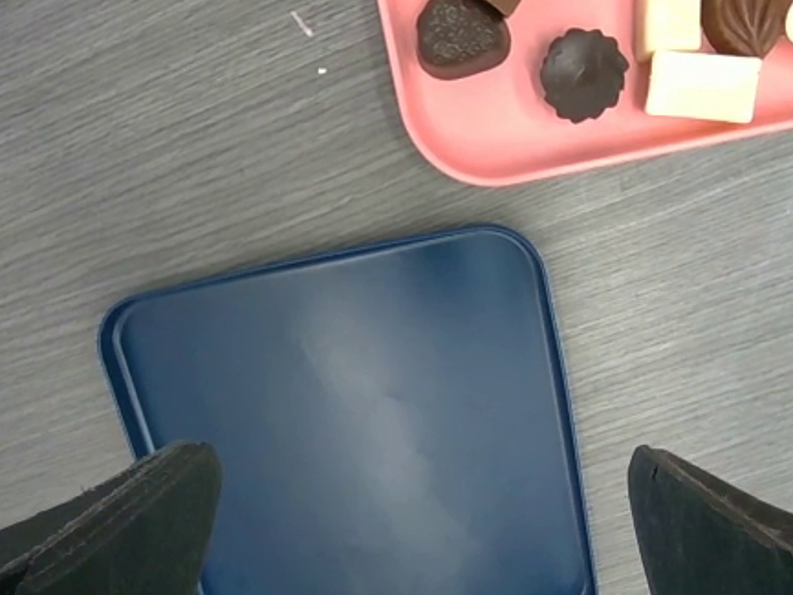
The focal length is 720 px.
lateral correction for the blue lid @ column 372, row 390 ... Left.
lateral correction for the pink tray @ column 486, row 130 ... Right: 2.3 cm.
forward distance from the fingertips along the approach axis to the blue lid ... 10.5 cm.
